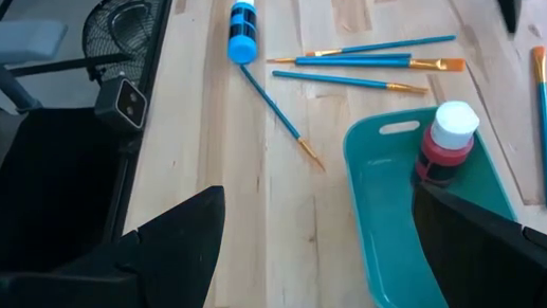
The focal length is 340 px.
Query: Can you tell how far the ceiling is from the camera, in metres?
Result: The camera can't see the ceiling from here.
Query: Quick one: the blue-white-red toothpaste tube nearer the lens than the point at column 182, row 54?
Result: The camera can't see the blue-white-red toothpaste tube from here.
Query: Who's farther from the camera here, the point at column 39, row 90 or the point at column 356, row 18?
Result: The point at column 39, row 90
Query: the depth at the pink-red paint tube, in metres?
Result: 0.224 m
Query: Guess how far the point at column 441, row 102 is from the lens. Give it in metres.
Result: 0.338 m
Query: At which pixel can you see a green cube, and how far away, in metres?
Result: I can't tell, because I don't see any green cube.
